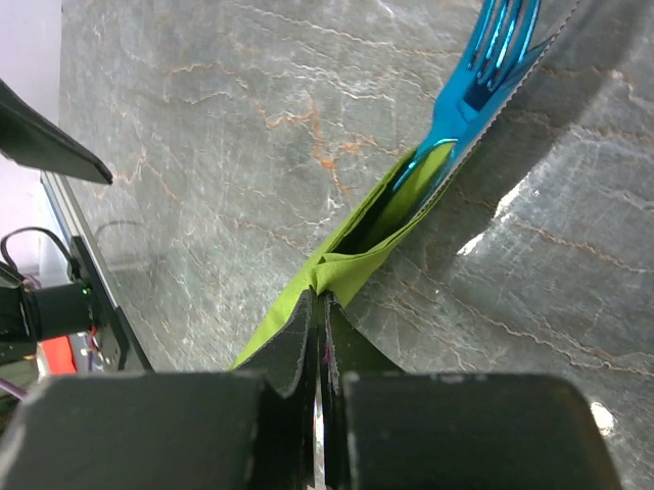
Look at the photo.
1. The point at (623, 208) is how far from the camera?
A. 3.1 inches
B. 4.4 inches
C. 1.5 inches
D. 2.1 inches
B.
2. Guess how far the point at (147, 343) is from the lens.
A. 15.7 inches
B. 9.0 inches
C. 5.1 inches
A.
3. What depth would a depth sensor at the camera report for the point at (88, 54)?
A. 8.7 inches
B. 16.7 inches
B.
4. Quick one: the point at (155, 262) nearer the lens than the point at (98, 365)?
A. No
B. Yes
B.
